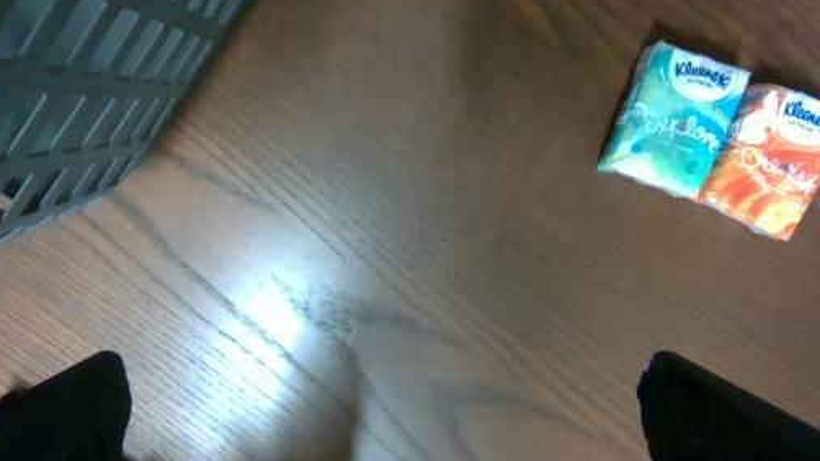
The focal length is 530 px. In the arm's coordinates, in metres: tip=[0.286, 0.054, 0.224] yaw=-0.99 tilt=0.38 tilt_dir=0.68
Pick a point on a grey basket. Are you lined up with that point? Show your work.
Grey basket: at (46, 10)
Going straight down, the gripper lands at: (392, 222)
Offset right in the image ≈ -0.098 m
Offset up in the image ≈ 0.081 m
Image right, in the arm's axes = (cos(yaw), sin(yaw)) = (cos(-0.99), sin(-0.99)) = (0.549, -0.836)
Image up, in the arm's axes = (-sin(yaw), cos(yaw)) = (0.836, 0.549)
Move = offset right · image right + offset up · image up = -0.098 · (0.549, -0.836) + 0.081 · (0.836, 0.549) = (0.014, 0.126) m
Target = tip + move = (0.286, 0.054) + (0.014, 0.126) = (0.300, 0.180) m
Distance to move = √(0.014² + 0.126²) = 0.127 m
Lined up (within 0.02 m)? 0.127 ≥ 0.02, so no
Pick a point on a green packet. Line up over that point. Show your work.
Green packet: at (667, 141)
Going straight down, the gripper lands at: (392, 222)
Offset right in the image ≈ 0.148 m
Offset up in the image ≈ 0.050 m
Image right, in the arm's axes = (cos(yaw), sin(yaw)) = (cos(-0.99), sin(-0.99)) = (0.549, -0.836)
Image up, in the arm's axes = (-sin(yaw), cos(yaw)) = (0.836, 0.549)
Move = offset right · image right + offset up · image up = 0.148 · (0.549, -0.836) + 0.050 · (0.836, 0.549) = (0.123, -0.096) m
Target = tip + move = (0.286, 0.054) + (0.123, -0.096) = (0.409, -0.042) m
Distance to move = √(0.123² + (-0.096)²) = 0.156 m
Already lined up (within 0.02 m)? 0.156 ≥ 0.02, so no
